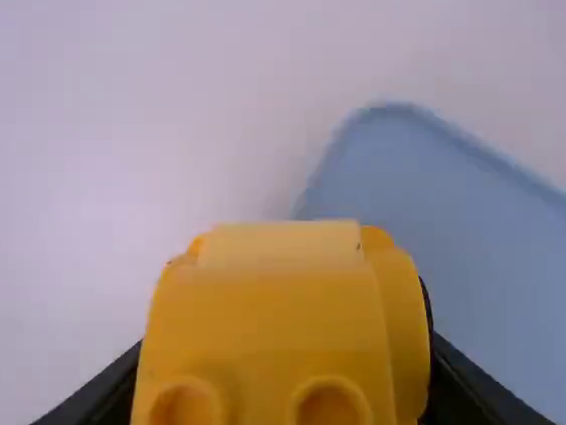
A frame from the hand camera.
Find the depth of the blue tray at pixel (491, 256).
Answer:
203 millimeters
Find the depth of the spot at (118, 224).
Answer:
190 millimeters
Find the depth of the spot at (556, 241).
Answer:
205 millimeters
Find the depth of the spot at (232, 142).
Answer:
196 millimeters
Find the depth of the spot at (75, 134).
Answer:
190 millimeters
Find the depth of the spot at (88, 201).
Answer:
190 millimeters
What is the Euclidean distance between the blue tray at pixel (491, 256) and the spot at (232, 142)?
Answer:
145 millimeters
